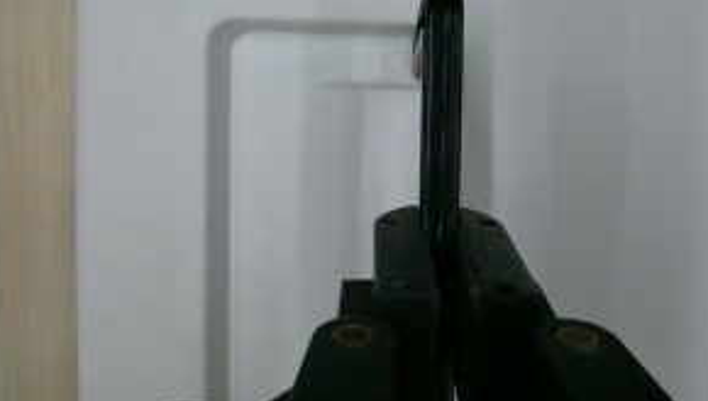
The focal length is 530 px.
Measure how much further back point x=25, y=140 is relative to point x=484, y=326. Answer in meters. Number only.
0.237
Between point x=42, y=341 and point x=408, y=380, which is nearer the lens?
point x=408, y=380
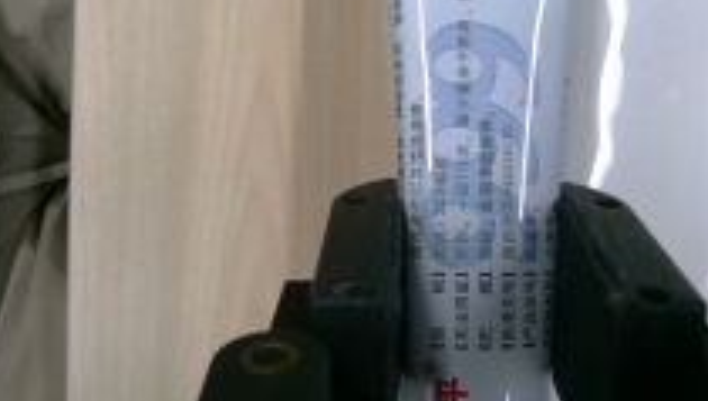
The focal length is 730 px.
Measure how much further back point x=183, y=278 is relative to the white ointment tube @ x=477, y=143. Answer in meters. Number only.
0.192
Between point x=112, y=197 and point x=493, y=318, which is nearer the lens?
point x=493, y=318
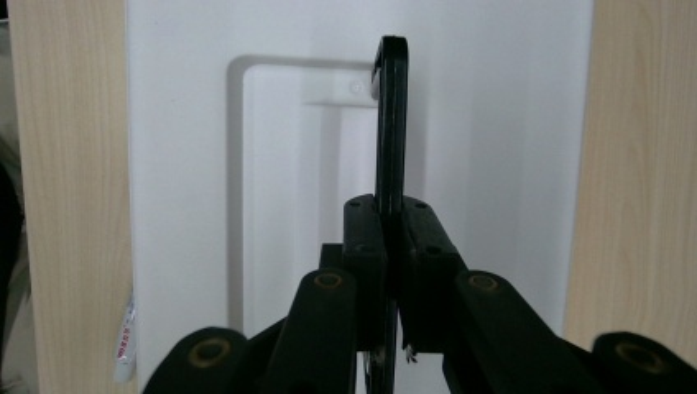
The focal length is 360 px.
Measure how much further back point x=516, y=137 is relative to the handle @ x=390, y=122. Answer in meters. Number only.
0.037
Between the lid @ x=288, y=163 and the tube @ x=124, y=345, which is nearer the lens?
lid
